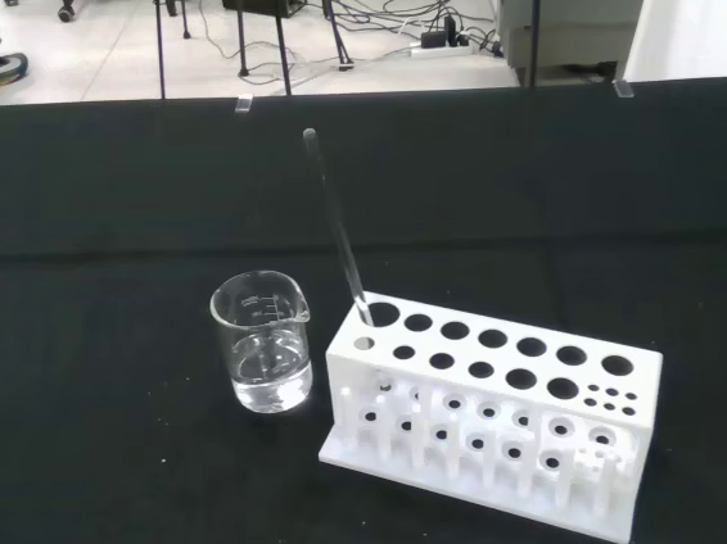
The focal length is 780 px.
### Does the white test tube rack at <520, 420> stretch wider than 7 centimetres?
yes

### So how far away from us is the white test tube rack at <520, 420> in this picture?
54.9 centimetres

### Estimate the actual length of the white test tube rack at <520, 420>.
22.7 centimetres

